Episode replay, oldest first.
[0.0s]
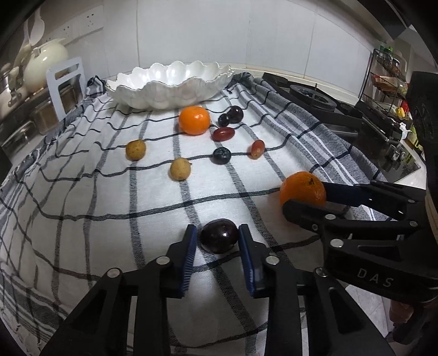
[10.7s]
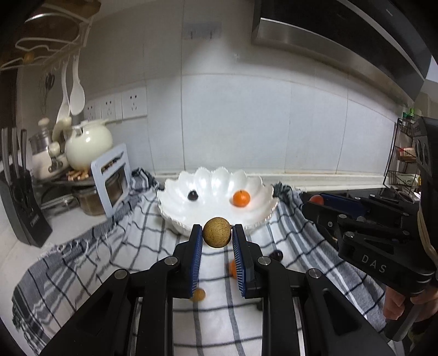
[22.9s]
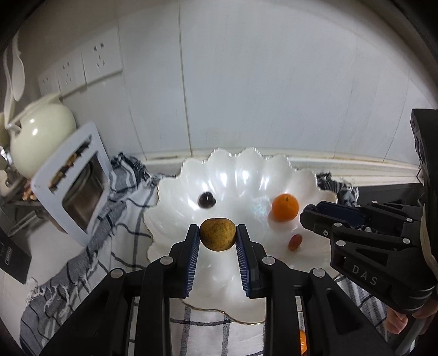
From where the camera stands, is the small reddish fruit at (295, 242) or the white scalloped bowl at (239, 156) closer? small reddish fruit
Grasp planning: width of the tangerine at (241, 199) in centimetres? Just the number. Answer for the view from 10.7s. 4.6
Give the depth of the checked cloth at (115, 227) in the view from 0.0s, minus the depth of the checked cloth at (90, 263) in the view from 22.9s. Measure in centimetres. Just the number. -7.0
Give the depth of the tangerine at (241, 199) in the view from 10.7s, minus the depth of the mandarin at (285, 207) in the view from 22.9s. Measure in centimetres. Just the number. 18.2
